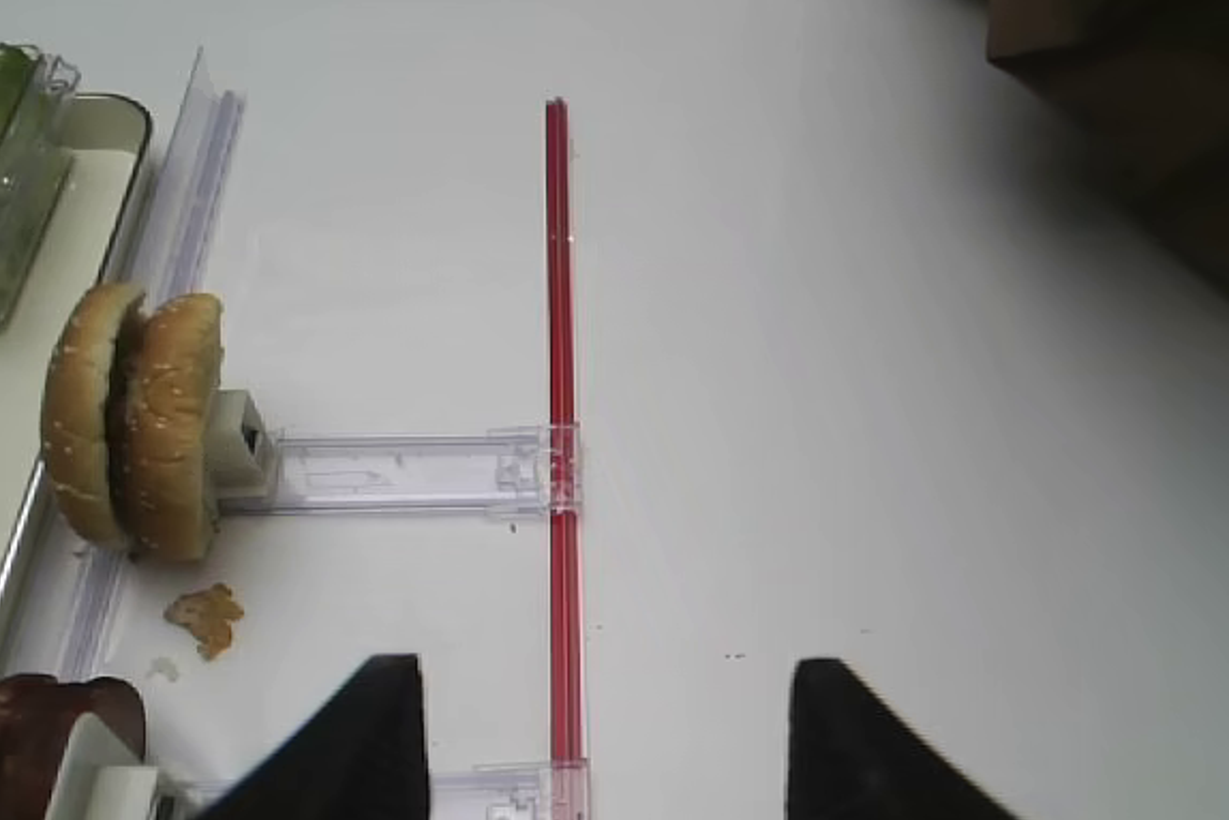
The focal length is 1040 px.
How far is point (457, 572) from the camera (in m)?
0.38
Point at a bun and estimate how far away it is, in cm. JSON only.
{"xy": [168, 493], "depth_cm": 32.6}
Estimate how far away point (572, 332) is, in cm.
44.8
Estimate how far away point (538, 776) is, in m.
0.34
